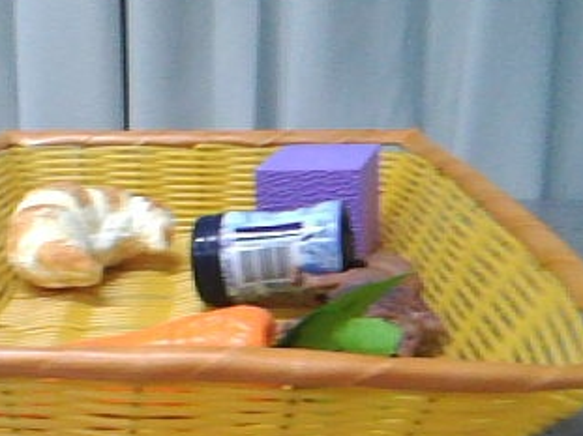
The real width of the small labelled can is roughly 0.05 m.
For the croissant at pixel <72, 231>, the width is 0.09 m.
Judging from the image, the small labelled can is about 0.08 m long.
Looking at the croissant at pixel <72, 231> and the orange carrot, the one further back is the croissant.
